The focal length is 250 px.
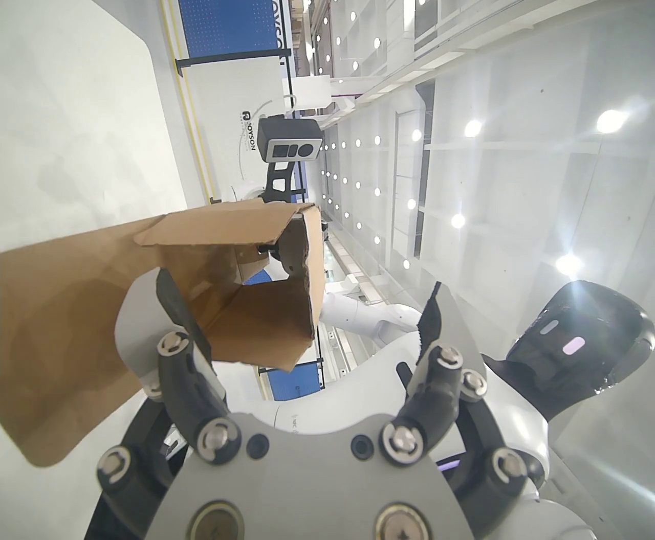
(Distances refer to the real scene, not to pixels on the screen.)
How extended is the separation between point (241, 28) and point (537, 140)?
4.132 meters

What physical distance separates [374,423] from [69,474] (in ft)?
1.182

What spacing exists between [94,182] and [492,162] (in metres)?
5.196

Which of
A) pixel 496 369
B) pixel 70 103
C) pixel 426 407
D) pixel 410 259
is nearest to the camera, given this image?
pixel 426 407

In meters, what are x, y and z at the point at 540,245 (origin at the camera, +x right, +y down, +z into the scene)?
(3.450, -0.447, 3.547)

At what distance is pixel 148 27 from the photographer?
1.815 metres

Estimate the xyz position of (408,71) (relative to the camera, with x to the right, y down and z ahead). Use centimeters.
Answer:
(174.0, -370.1, 426.1)

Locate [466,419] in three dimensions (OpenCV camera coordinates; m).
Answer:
(0.048, 0.045, 0.073)

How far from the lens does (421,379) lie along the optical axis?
0.251 feet

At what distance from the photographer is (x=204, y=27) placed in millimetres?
2233

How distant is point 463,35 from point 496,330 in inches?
187.37

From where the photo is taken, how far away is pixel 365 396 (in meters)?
0.444

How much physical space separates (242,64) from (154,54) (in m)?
0.868

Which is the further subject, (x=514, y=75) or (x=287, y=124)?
(x=514, y=75)

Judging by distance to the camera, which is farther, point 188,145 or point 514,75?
point 514,75

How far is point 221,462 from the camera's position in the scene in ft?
0.179

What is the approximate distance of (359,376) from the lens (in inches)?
19.23

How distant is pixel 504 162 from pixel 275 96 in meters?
3.688

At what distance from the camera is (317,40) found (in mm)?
5823

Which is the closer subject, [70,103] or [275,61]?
[70,103]

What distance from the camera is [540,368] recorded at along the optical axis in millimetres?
422

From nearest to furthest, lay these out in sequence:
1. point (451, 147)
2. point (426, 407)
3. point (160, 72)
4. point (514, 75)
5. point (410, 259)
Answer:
1. point (426, 407)
2. point (160, 72)
3. point (514, 75)
4. point (451, 147)
5. point (410, 259)

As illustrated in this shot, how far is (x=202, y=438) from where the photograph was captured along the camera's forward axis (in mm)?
57
